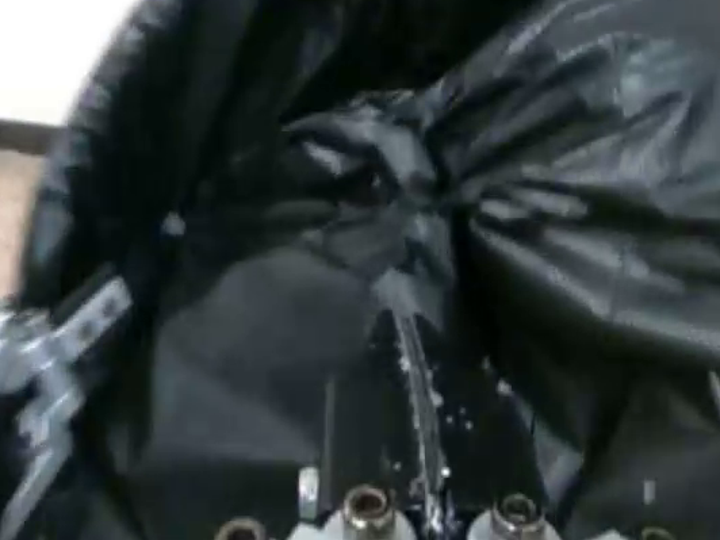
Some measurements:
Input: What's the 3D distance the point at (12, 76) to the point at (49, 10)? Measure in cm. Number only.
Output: 21.1
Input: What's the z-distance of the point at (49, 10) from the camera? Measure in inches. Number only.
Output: 34.0
